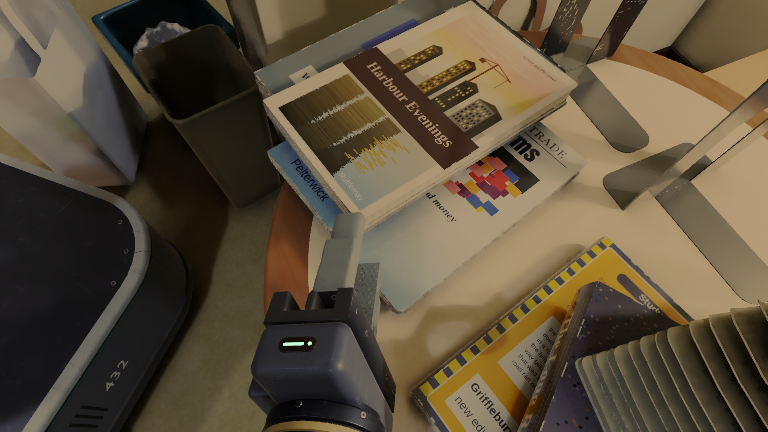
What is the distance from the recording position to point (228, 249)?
0.909m

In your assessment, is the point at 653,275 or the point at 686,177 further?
the point at 686,177

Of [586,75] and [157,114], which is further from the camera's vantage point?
[157,114]

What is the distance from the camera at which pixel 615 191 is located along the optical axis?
450mm

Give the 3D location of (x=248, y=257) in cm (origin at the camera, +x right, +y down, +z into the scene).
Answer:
(-28.8, 8.8, 90.2)

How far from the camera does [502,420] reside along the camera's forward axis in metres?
0.320

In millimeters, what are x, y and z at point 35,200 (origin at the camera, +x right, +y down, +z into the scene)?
(-549, -24, 667)

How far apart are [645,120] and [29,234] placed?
34.15 inches

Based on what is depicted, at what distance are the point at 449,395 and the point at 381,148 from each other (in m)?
0.209

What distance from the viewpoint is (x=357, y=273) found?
33.4 centimetres

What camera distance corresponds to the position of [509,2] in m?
0.736

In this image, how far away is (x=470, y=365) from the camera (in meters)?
0.338

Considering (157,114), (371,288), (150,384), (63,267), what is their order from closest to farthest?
(371,288) → (63,267) → (150,384) → (157,114)

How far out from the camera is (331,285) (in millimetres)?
250

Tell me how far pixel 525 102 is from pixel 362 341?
11.18 inches

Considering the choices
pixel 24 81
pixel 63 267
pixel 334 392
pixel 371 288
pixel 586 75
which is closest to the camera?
pixel 334 392

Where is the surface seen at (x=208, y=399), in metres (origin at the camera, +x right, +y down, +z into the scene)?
(-0.320, 0.334, 0.772)

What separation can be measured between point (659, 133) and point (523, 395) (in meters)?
0.355

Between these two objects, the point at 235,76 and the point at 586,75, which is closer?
the point at 586,75

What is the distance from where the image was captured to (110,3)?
1.259 metres

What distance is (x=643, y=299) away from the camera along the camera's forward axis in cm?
36.8

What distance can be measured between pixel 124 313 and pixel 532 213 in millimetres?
576

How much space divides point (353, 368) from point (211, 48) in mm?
761
